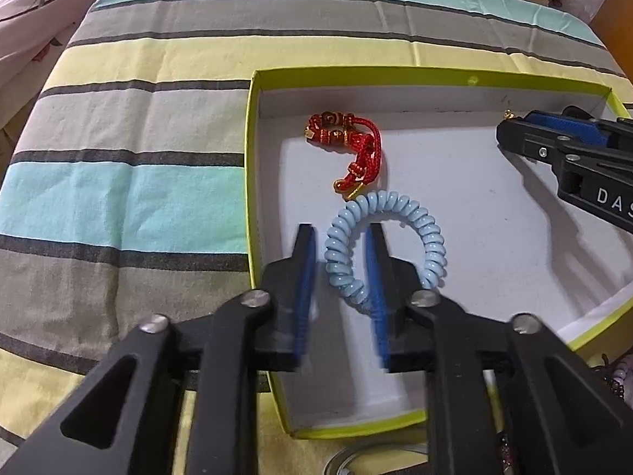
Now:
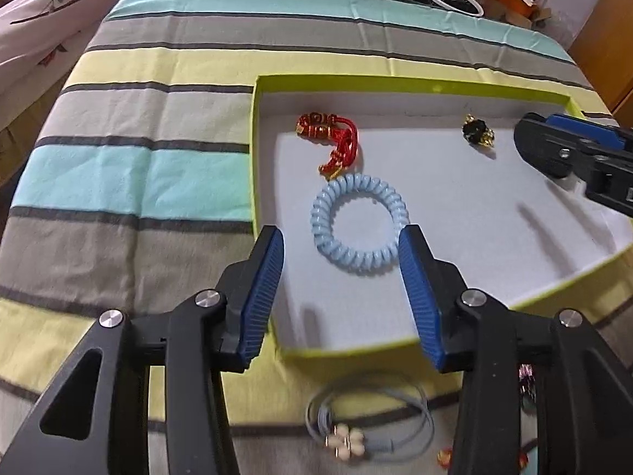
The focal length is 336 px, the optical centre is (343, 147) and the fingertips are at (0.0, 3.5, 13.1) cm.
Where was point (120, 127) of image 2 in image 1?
[97, 137]
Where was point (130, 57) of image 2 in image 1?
[112, 52]
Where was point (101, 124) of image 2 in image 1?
[77, 134]
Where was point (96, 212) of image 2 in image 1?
[71, 245]
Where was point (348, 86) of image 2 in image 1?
[366, 79]
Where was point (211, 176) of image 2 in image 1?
[202, 197]
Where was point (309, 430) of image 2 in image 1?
out of view
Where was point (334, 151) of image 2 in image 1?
[353, 163]
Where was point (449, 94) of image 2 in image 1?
[485, 86]
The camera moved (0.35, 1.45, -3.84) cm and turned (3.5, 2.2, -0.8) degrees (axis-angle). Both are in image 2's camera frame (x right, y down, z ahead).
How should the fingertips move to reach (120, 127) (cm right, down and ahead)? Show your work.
Same point in image 1: (97, 137)
Lens distortion: too large to triangulate
Depth ~ 17.9 cm
Right of the camera ~ -14.2 cm
Down from the camera ~ -1.3 cm
From the fingertips = (right, down, depth) - fingertips = (-14.2, -1.3, 17.9) - (0.0, 3.5, 13.1) = (-14.2, -4.8, 4.8) cm
Between the fingers? no
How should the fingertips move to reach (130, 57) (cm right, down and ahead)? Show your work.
Same point in image 1: (112, 52)
Lens distortion: too large to triangulate
Depth ~ 22.1 cm
Right of the camera ~ -17.0 cm
Down from the camera ~ -7.1 cm
From the fingertips = (right, down, depth) - fingertips = (-17.0, -7.1, 22.1) - (0.0, 3.5, 13.1) = (-17.0, -10.6, 9.0) cm
Between the fingers? no
